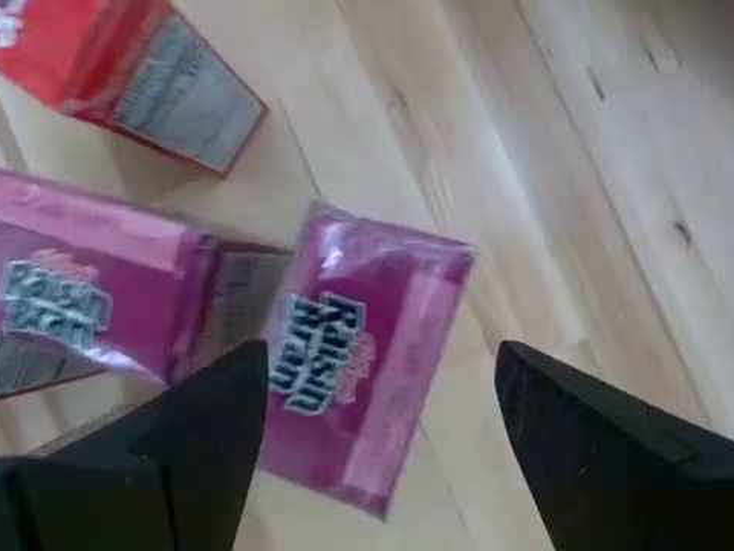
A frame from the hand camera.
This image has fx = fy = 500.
Prompt: Jaw opening for the Raisin Bran box seen at (375, 276)?
Options: 2.4 cm | 6.8 cm | 4.0 cm
Response: 4.0 cm

Prompt: The Raisin Bran box seen at (375, 276) length?
Options: 13.9 cm | 29.0 cm | 6.6 cm | 3.2 cm
Response: 6.6 cm

Prompt: The Raisin Bran box seen at (375, 276) — depth?
Options: 5.4 cm | 11.6 cm | 2.5 cm
Response: 11.6 cm

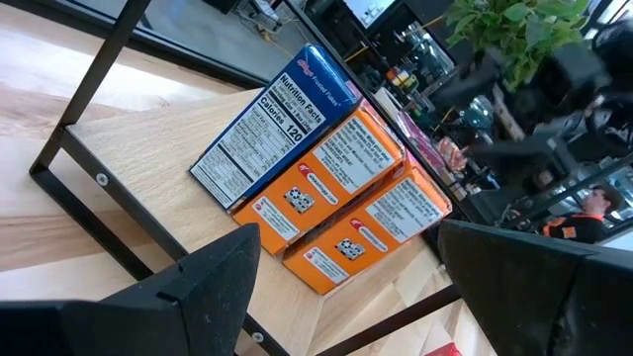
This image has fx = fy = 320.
Prompt: Jaw opening for the blue cereal box seen at (307, 100)?
Options: 2.2 cm | 4.1 cm
Response: 4.1 cm

Prompt: The blue cereal box seen at (307, 100) — depth?
Options: 10.4 cm | 17.4 cm
Response: 17.4 cm

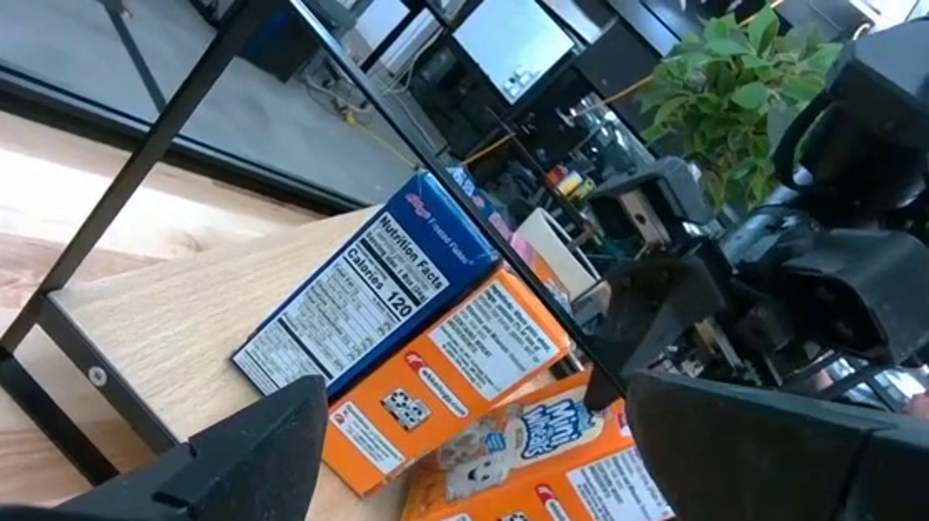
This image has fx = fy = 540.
Prompt: Jaw opening for the orange box seen at (496, 340)?
Options: 4.0 cm | 7.2 cm | 1.2 cm | 2.2 cm
Response: 4.0 cm

Prompt: The blue cereal box seen at (418, 257) — depth?
Options: 9.4 cm | 18.9 cm
Response: 18.9 cm

